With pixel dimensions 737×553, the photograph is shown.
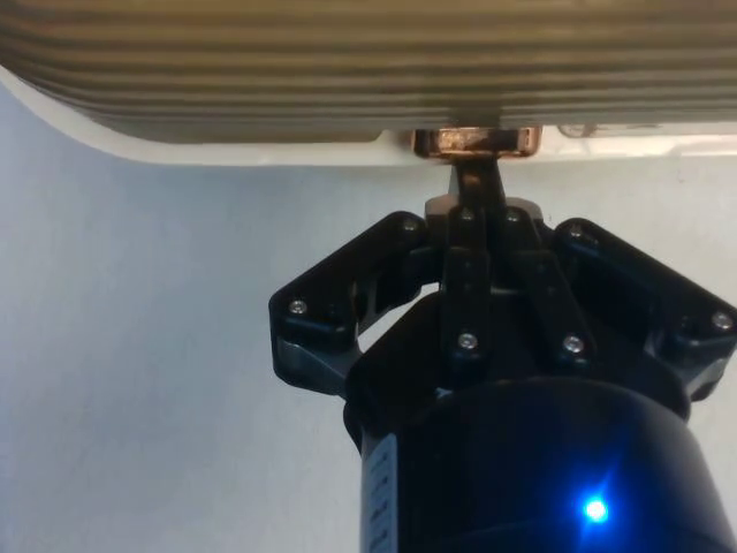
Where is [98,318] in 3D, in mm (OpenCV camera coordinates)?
(-170, 19, 441)

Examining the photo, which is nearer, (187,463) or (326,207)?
(326,207)

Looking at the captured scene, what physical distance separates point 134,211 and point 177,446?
0.538 ft

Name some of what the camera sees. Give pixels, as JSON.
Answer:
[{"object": "small copper handle", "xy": [475, 141]}]

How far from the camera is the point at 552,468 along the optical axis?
108mm

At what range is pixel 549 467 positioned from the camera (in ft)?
0.353

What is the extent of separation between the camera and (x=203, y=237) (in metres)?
0.421

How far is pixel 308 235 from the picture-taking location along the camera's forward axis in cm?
41.9

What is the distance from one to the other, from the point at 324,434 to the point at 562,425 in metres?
0.371

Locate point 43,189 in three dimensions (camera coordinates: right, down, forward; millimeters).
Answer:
(-191, -58, 411)

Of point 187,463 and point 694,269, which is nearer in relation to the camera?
point 694,269

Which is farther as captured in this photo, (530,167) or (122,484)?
(122,484)

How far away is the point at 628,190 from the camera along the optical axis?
16.00 inches

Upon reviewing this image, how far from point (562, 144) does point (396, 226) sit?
0.104 m

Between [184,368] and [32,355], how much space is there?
9.6 centimetres

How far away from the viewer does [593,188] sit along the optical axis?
40.6 cm

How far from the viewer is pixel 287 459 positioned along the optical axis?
479 millimetres

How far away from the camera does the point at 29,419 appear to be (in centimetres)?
47.0
